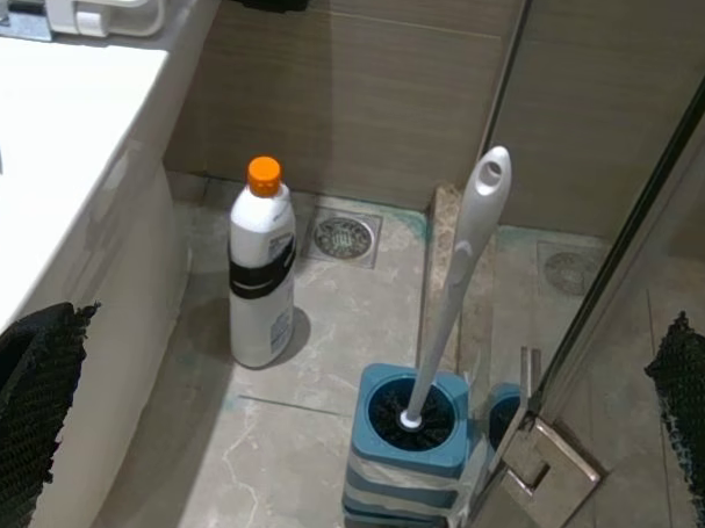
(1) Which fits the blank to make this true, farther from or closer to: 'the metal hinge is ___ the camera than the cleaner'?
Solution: closer to
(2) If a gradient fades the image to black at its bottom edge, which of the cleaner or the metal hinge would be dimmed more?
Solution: the metal hinge
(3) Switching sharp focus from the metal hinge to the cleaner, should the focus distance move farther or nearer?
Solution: farther
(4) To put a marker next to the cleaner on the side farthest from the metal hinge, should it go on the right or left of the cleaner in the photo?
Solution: left
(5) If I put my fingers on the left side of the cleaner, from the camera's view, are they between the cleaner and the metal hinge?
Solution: no
